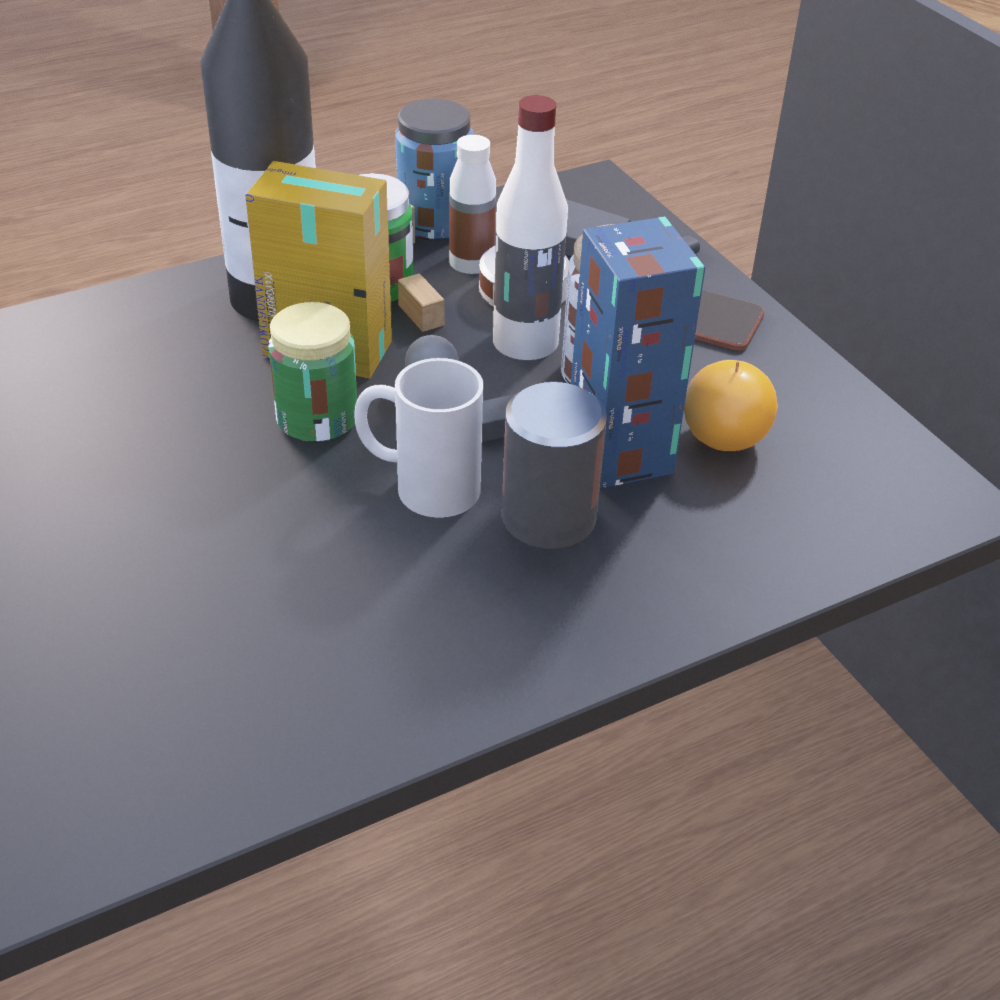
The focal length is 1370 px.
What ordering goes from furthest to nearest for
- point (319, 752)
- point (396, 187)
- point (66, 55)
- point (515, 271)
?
point (66, 55) → point (396, 187) → point (515, 271) → point (319, 752)

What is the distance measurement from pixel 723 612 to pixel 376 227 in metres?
0.425

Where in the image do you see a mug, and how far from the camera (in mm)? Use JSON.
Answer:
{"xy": [432, 435], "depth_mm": 1013}

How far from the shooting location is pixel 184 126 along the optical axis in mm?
2894

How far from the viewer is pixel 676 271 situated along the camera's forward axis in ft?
3.200

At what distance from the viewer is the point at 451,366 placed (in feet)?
3.432

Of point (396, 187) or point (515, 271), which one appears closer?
point (515, 271)

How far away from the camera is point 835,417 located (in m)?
1.175

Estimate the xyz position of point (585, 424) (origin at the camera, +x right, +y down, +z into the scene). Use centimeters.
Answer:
(6.2, -5.4, 98.4)

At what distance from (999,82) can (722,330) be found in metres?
0.363

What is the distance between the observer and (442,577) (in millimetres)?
1020

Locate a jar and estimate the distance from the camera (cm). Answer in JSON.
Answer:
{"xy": [430, 160], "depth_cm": 130.0}

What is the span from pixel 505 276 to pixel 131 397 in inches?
13.24

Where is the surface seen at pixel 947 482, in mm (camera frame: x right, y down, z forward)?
(366, -14, 1116)

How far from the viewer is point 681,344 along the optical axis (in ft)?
3.356

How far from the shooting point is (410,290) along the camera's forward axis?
124.7cm

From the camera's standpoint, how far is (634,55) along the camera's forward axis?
3.214 metres

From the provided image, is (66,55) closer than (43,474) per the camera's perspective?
No

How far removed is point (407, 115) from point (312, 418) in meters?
0.366
